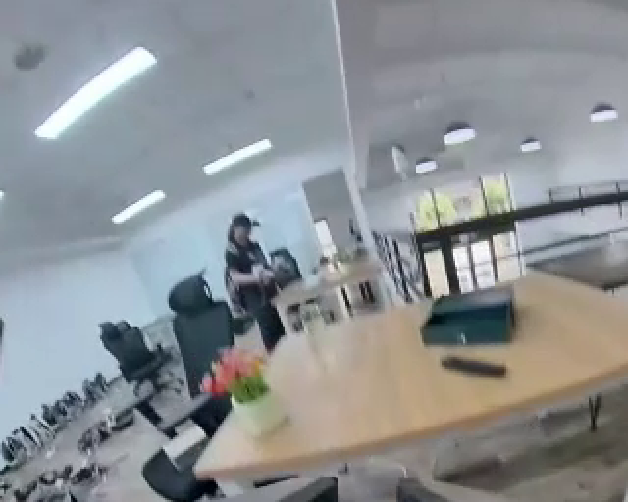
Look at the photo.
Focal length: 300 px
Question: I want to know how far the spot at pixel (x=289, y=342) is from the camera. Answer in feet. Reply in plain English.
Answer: Somewhere near 4.0 feet.

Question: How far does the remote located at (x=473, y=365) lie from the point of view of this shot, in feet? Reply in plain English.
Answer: It's 1.8 feet away.

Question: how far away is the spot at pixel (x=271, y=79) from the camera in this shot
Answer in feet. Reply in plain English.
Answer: That's 14.5 feet.

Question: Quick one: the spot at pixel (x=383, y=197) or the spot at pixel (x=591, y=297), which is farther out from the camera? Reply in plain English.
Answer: That's the spot at pixel (x=383, y=197).

